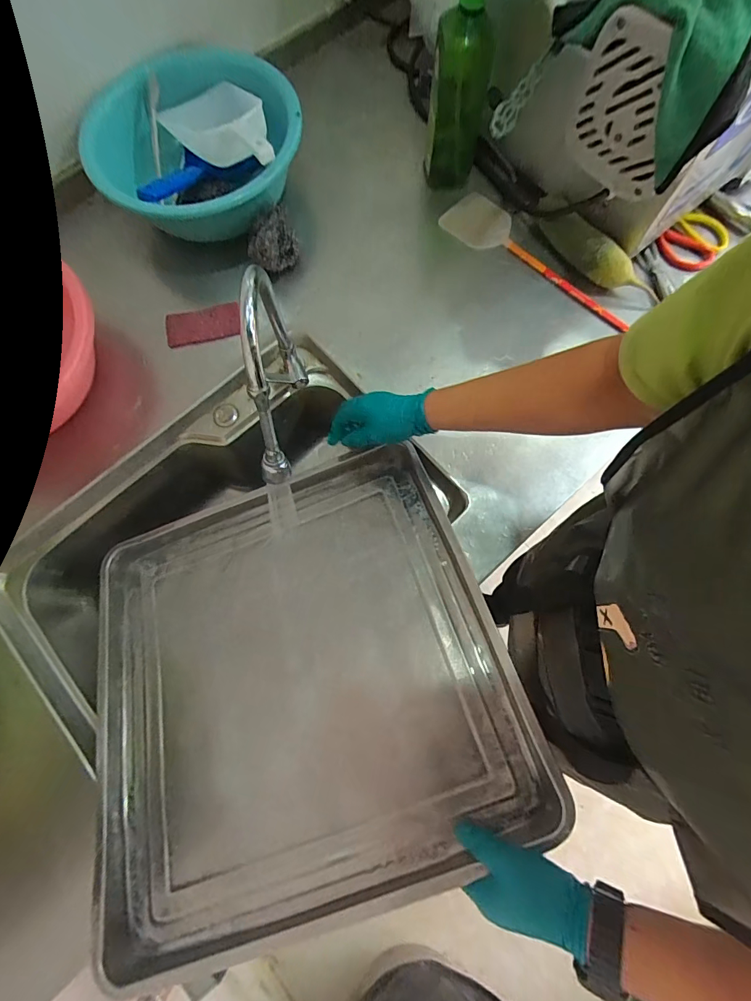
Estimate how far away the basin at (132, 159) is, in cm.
68.6
